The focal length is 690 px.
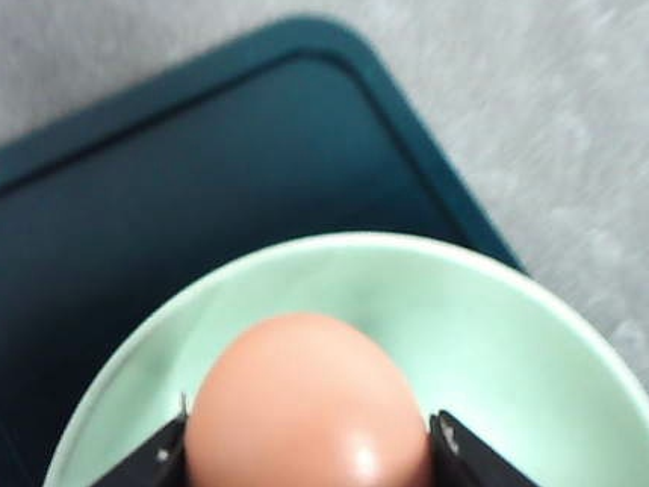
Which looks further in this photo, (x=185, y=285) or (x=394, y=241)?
(x=185, y=285)

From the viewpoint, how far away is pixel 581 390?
0.163 metres

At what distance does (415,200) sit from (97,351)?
0.356ft

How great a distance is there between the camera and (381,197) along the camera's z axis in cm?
22.3

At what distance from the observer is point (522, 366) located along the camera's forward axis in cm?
17.1

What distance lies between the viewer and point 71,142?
8.32 inches

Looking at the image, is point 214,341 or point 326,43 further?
point 326,43

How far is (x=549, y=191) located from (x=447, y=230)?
4.1 centimetres

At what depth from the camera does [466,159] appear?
9.22 inches

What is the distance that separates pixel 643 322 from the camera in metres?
0.226

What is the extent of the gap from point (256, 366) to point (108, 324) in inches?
4.06

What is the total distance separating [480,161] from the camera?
23.5 centimetres

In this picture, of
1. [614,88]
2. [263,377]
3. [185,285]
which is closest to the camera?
[263,377]

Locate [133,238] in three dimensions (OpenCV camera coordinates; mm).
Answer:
(-58, -2, 208)

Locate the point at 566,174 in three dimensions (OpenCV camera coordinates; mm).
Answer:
(83, -23, 238)

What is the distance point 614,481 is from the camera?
160mm

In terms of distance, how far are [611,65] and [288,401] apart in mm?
205

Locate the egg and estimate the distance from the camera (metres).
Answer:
(310,477), 0.101 metres

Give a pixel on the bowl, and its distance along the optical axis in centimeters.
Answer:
[540, 360], 16.7 centimeters
